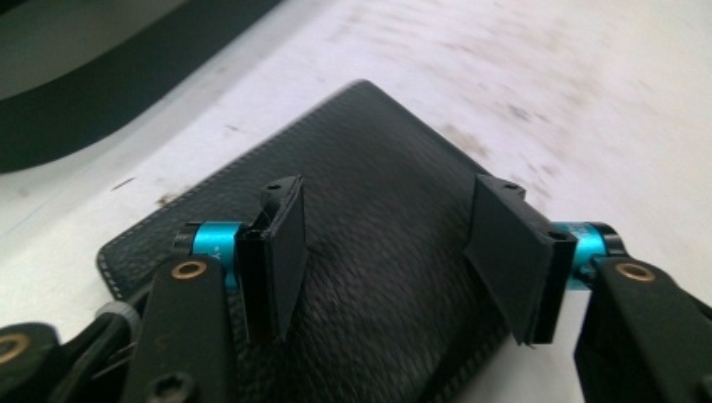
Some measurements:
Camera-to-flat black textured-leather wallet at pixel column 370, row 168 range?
12.5 cm
